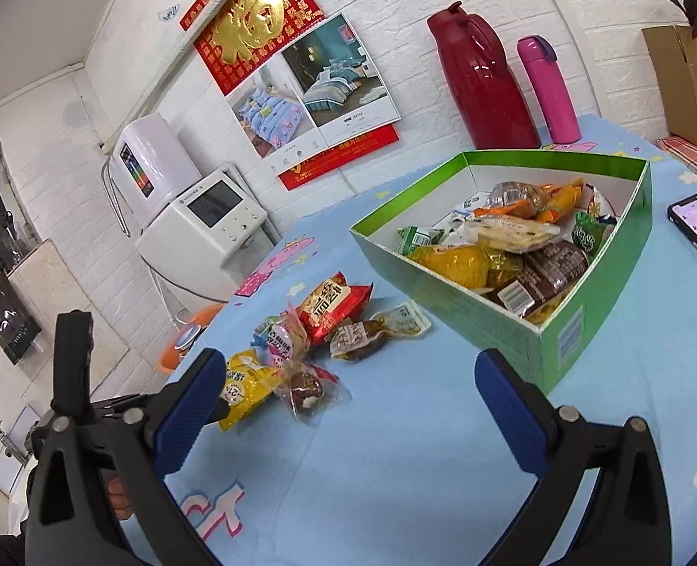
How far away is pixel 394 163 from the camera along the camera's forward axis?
66.8 cm

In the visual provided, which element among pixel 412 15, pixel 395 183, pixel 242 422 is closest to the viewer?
pixel 242 422

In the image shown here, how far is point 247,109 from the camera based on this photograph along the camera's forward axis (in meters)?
0.67

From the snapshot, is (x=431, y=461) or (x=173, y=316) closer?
(x=431, y=461)

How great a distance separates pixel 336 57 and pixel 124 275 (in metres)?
1.03

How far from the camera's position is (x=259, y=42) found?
0.53 metres

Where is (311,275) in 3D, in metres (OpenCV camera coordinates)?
(-0.062, -0.012, 0.500)

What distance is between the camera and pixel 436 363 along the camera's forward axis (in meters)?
0.23

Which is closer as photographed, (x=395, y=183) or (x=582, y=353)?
(x=582, y=353)

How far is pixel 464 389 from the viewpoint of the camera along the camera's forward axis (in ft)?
0.64

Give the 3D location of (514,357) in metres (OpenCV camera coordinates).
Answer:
(0.102, 0.047, 0.159)

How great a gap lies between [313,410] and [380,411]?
0.229ft

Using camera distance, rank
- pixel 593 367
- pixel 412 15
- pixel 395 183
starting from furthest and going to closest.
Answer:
pixel 395 183 → pixel 412 15 → pixel 593 367

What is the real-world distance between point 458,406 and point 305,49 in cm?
71.9

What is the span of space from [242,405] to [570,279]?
1.001ft

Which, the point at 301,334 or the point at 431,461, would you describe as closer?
the point at 431,461

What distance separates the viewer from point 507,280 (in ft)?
0.69

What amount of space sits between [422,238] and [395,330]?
0.397 feet

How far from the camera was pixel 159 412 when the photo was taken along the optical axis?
6.5 centimetres

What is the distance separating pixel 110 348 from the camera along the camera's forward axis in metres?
0.80

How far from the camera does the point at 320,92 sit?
58.4cm

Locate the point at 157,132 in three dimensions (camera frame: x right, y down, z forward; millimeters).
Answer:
(-569, -437, 667)

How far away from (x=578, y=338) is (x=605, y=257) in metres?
0.05
